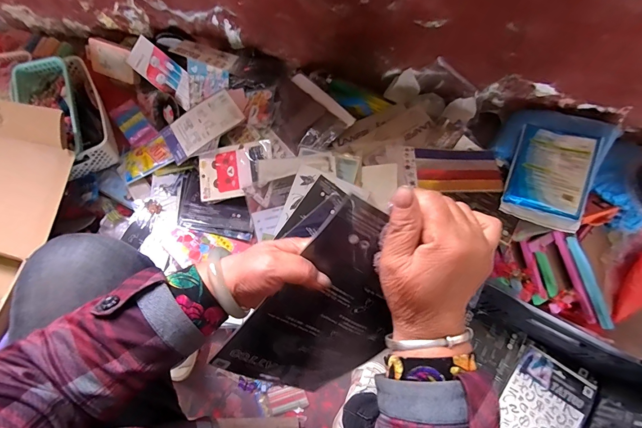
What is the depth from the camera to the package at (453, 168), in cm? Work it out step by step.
Edges: (416, 169), (501, 172)
Actual span parallel to the image plane: about 18.4 cm
Span in the image = sqrt((501 - 416)^2 + (172 - 169)^2) = 85 px
Focal length: about 330 px
Depth = focal length * actual span / span in the image = 330 * 18.4 / 85 = 71.4 cm
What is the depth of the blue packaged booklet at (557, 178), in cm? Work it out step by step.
Edges: (568, 132), (540, 226)
Actual span parallel to the image plane: about 20.6 cm
Span in the image = sqrt((568 - 540)^2 + (226 - 132)^2) = 98 px
Depth = focal length * actual span / span in the image = 330 * 20.6 / 98 = 69.4 cm
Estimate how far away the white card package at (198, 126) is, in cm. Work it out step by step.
Edges: (168, 148), (244, 95)
Actual span parallel to the image plane: about 22.5 cm
Span in the image = sqrt((244 - 168)^2 + (148 - 95)^2) = 93 px
Depth = focal length * actual span / span in the image = 330 * 22.5 / 93 = 79.8 cm
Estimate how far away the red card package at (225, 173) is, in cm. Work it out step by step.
Edges: (224, 148), (224, 200)
Actual span parallel to the image plane: about 12.1 cm
Span in the image = 200 - 148 = 52 px
Depth = focal length * actual span / span in the image = 330 * 12.1 / 52 = 76.8 cm
